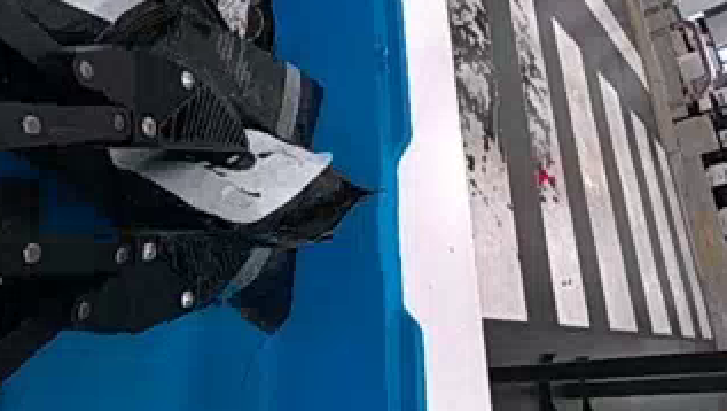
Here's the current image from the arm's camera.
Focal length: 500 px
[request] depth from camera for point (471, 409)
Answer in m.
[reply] About 0.35 metres.
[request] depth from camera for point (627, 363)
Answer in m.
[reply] About 1.21 metres.
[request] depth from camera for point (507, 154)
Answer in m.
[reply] About 2.23 metres.
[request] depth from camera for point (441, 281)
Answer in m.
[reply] About 0.36 metres.
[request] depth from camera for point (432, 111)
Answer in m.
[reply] About 0.42 metres.
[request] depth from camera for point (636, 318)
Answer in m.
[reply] About 2.97 metres.
